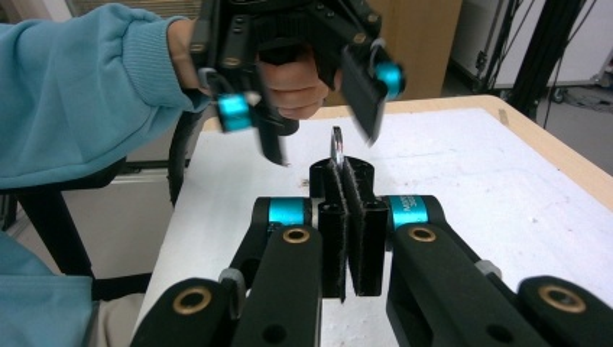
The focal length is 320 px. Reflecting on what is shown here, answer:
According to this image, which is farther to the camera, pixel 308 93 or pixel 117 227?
pixel 117 227

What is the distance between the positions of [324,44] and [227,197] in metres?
0.272

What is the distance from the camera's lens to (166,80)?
0.904 ft

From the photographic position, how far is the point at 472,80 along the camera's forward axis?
201.9 centimetres

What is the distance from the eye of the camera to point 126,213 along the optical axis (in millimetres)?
1317

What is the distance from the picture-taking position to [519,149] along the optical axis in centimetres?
45.9

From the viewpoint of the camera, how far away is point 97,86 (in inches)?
11.19

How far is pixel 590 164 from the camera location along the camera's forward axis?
17.97 inches

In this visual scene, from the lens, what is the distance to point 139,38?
0.270 meters

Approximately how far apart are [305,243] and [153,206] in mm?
1439

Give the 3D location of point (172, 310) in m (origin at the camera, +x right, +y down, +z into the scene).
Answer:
(-0.022, 0.023, 0.052)

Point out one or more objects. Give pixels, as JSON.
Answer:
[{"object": "metal ring", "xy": [336, 145]}]

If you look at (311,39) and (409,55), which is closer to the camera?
(311,39)

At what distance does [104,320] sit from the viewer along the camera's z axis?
401mm

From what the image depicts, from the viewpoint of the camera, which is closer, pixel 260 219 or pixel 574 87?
pixel 260 219

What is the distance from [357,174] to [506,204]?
35.3cm

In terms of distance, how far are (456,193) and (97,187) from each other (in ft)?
1.614

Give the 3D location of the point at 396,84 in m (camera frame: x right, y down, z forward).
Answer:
(0.044, -0.043, 0.153)
